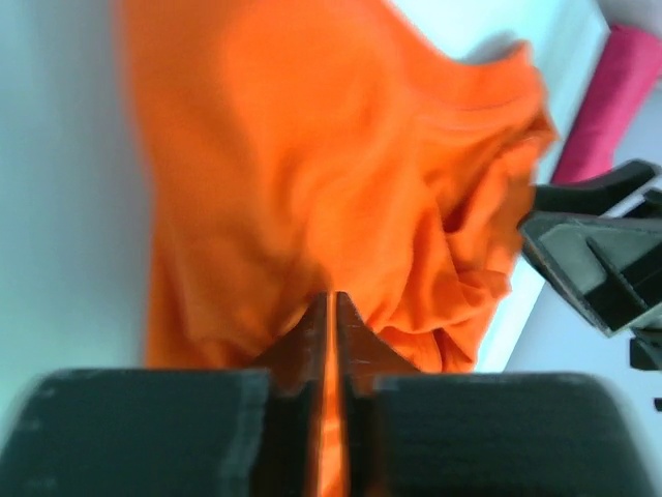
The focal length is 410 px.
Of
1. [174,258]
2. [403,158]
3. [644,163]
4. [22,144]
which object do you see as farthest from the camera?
[644,163]

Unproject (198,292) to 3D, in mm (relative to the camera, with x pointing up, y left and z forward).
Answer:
(-11, 38, 112)

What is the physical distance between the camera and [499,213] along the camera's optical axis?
227mm

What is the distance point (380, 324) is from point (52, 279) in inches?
5.06

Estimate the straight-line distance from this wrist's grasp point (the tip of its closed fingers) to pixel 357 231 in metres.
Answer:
0.027

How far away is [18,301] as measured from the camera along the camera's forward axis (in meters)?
0.086

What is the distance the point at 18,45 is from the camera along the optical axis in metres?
0.071

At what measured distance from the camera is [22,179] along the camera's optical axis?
0.257 feet

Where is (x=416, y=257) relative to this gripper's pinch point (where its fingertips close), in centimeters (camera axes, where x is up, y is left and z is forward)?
(1.5, -4.0, 3.9)

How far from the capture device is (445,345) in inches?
9.52

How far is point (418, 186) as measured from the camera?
0.172 m

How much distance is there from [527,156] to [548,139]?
0.098 feet

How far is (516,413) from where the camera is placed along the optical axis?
0.032m

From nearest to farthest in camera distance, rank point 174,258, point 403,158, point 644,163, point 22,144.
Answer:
point 22,144, point 174,258, point 403,158, point 644,163

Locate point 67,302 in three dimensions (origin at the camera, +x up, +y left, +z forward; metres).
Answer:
(-0.012, 0.063, 0.094)

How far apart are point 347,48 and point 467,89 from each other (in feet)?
0.273

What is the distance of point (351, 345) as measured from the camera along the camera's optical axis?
0.303 ft

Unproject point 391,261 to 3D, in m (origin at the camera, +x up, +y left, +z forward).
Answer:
(-0.004, -0.024, 0.169)

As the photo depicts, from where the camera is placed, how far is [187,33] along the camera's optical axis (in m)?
0.088

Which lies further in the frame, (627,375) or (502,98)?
(627,375)

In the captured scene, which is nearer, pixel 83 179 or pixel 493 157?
pixel 83 179

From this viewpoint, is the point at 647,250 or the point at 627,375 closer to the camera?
the point at 647,250

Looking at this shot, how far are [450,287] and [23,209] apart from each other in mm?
168

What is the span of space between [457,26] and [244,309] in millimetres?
142

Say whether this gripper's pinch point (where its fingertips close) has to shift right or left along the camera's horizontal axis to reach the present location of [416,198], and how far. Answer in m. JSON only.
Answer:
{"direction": "right", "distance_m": 0.037}

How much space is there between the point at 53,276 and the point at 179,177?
0.118 ft

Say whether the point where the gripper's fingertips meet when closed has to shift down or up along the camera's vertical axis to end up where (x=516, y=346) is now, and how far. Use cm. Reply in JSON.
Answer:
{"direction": "down", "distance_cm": 16.6}
